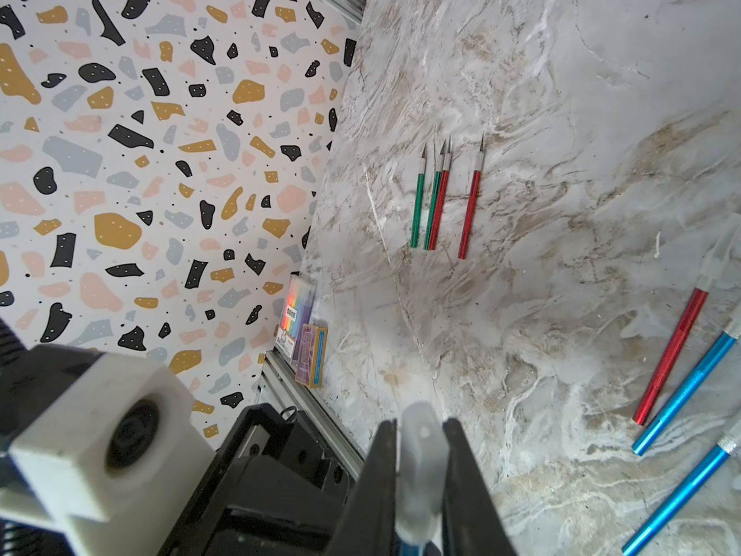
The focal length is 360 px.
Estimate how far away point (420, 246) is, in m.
0.460
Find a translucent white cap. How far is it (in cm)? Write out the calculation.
Position in the image: (712, 267)
Opposite edges: (701, 289), (738, 213)
Apparent size = √((738 − 701)² + (289 − 213)²) = 85 px
Real size ≈ 5.1 cm
Distance = focal length × real size ÷ apparent size = 360 × 5.1 ÷ 85 = 21.6 cm
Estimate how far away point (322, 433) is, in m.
0.546
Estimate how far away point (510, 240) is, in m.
0.356
